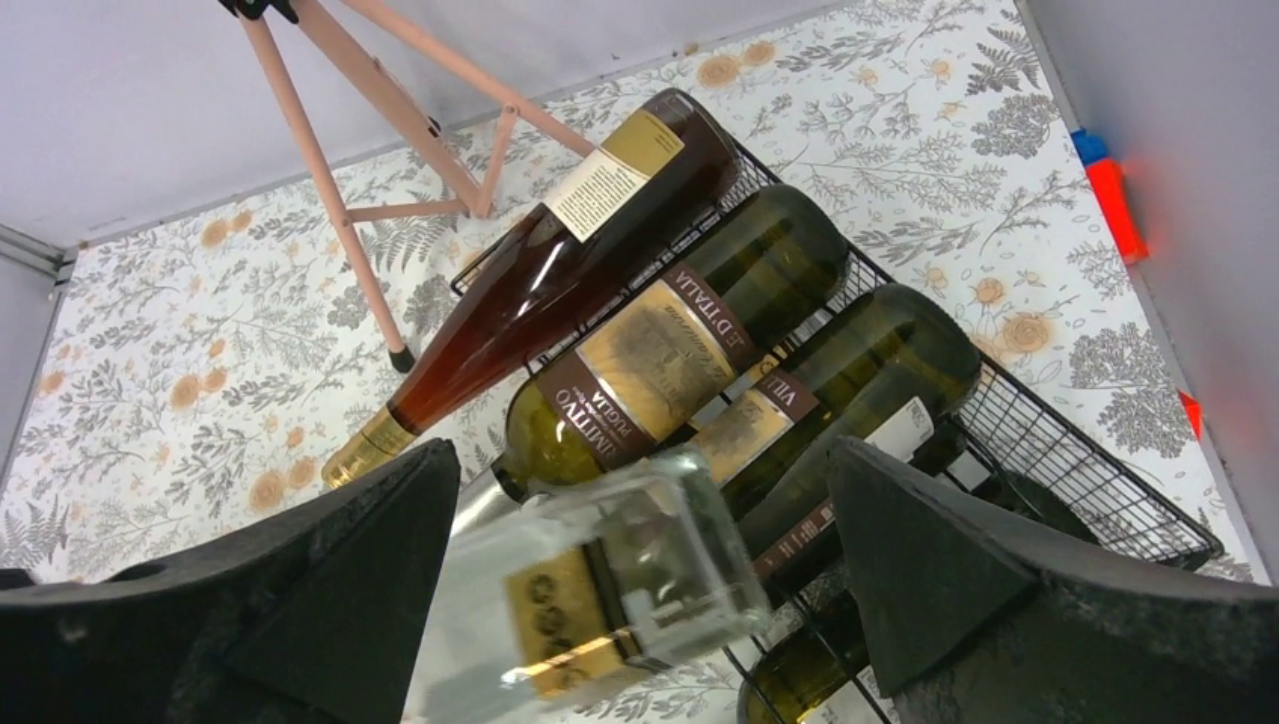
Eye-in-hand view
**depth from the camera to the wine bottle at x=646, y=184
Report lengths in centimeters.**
Its depth is about 36.9 centimeters.

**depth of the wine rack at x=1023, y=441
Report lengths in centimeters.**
Its depth is about 41.9 centimeters.

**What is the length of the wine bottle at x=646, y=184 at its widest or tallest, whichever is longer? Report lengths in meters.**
Looks like 0.320 meters.

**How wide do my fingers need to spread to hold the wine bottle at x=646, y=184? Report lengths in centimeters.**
Best guess: 6.2 centimeters.

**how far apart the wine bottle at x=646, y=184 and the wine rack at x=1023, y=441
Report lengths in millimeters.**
Close to 291 millimeters.

